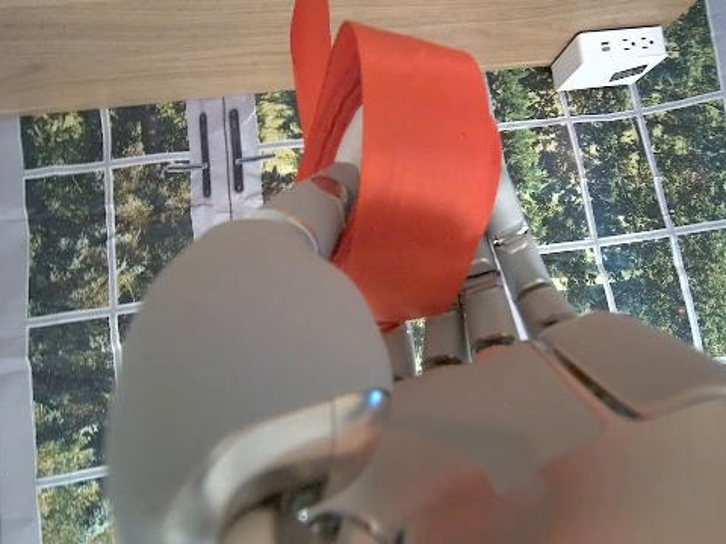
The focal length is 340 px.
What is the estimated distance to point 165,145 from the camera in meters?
0.528

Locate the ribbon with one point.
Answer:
[410, 180]

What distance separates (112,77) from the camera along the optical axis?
47.8 cm

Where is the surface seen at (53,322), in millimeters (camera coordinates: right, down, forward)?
(-424, 65, 498)

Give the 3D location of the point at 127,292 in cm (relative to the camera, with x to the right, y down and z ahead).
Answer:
(-32.8, 2.7, 50.0)

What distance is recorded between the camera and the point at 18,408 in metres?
0.488

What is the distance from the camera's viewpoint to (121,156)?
1.734ft

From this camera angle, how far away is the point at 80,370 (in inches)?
19.31

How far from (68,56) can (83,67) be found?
19mm

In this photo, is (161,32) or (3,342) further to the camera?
(3,342)

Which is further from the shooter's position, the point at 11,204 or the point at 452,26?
the point at 11,204

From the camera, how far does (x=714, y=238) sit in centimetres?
50.9

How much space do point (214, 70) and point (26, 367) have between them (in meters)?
0.453

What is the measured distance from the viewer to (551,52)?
0.523 m

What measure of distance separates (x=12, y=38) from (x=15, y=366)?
1.231 feet

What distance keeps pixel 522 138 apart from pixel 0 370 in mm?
825

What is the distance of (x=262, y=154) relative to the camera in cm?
52.6

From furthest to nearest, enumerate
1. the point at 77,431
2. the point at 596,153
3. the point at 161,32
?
the point at 596,153
the point at 77,431
the point at 161,32
